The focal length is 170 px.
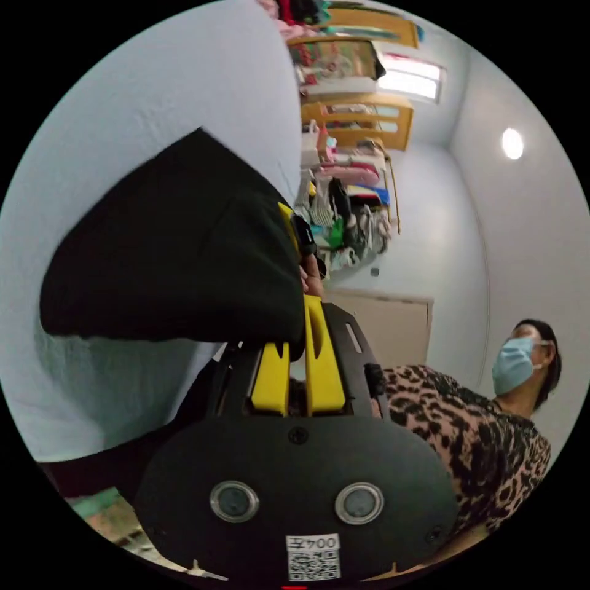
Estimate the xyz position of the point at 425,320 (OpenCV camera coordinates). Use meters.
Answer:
(1.569, 0.240, 1.796)

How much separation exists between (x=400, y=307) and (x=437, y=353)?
2.558 ft

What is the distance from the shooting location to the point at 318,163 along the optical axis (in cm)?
188.7

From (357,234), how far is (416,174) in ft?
6.460

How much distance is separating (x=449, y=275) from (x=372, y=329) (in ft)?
4.339

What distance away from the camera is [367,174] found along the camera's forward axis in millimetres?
1757

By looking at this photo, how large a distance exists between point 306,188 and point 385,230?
97.4cm

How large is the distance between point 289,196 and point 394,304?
6.141ft

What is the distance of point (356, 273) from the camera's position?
213.2cm

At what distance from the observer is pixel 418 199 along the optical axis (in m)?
1.988

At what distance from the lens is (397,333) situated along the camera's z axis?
74.21 inches

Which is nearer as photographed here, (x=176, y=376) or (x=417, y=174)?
(x=176, y=376)

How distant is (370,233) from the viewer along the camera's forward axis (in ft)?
5.615

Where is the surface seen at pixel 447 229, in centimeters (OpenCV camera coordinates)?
(214.6, -103.3, 182.1)

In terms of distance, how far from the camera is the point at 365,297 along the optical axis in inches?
81.06

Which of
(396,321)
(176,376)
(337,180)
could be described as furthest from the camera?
(396,321)

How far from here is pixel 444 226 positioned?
6.030ft

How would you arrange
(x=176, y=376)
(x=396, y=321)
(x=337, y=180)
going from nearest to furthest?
(x=176, y=376) < (x=337, y=180) < (x=396, y=321)

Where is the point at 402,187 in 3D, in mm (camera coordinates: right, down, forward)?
(1618, -1768, 2075)

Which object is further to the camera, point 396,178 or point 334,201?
point 396,178

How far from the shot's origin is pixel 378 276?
2.054 metres

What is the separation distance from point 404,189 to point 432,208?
527 mm
